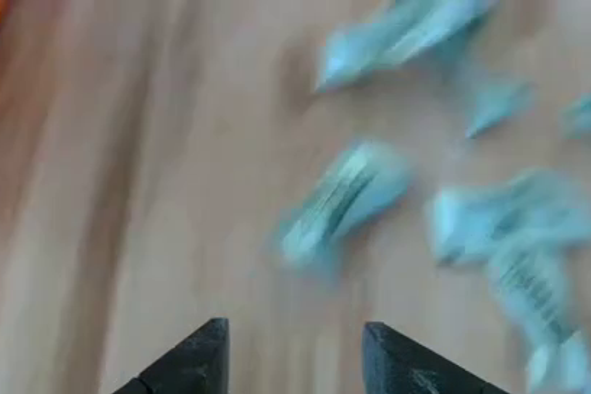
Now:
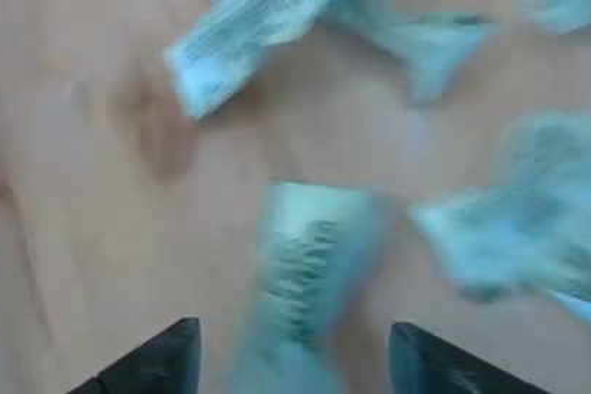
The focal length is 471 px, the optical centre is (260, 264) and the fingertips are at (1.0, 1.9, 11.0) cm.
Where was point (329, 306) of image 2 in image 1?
[348, 229]
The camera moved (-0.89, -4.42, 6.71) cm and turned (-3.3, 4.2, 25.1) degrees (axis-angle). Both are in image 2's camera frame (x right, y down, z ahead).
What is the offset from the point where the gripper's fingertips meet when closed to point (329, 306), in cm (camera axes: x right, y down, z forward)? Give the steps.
In image 1: (348, 229)
Lens distortion: small
Without the rotation = (348, 229) rotated by (3.3, -4.2, -25.1) degrees = (285, 176)
Shift in y = 176 - 306 = -130 px
Pixels from centre = 176 - 264 = -88 px
Depth = (focal length · move down - pixels from centre · move ahead) / shift = (471 · (-4.42) - (-88) · 6.71) / (-130) = (-2081.82 - (-590.48)) / (-130) = -1491.34 / (-130) = 11.5 cm
Right of the camera = (x - centre x) · depth / focal length = (329 - 260) · 11.5 / 471 = 1.7 cm
Down from the camera = (y - centre y) · depth / focal length = (306 - 264) · 11.5 / 471 = 1.0 cm
From the fingertips = (right, down, depth) - fingertips = (1.7, 1.0, 11.5) - (1.0, 1.9, 11.0) = (0.7, -0.9, 0.5) cm
Between the fingers? maybe
